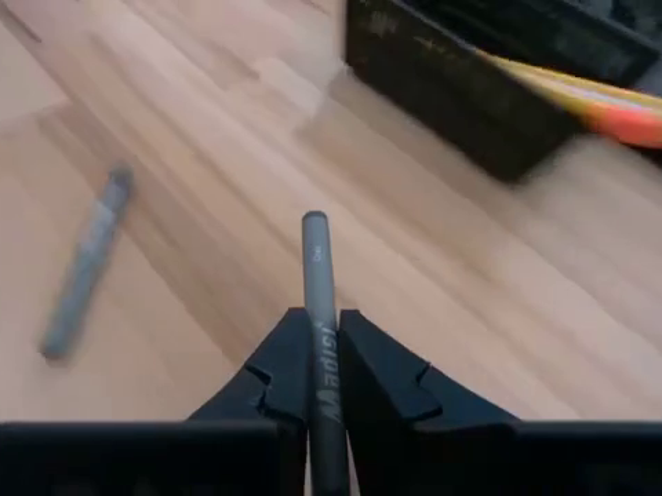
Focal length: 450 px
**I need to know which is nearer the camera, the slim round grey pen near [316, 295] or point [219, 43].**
slim round grey pen near [316, 295]

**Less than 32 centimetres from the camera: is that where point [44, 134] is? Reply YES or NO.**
YES

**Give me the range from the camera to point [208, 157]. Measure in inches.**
8.1

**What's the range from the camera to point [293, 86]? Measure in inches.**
10.0

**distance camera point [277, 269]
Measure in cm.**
18.0

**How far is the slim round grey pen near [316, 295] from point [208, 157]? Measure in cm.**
12.8

